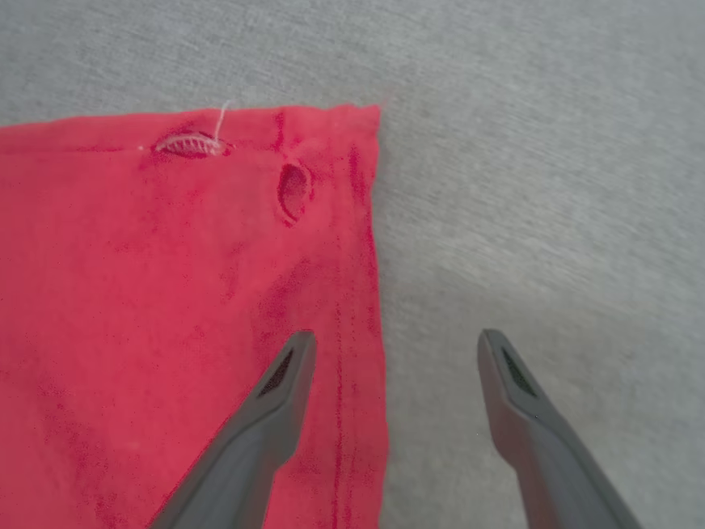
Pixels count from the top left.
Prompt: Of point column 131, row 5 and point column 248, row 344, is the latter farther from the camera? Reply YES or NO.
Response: NO

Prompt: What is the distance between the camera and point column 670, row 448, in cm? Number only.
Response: 14.0

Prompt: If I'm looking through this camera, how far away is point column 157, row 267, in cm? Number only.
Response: 14.2

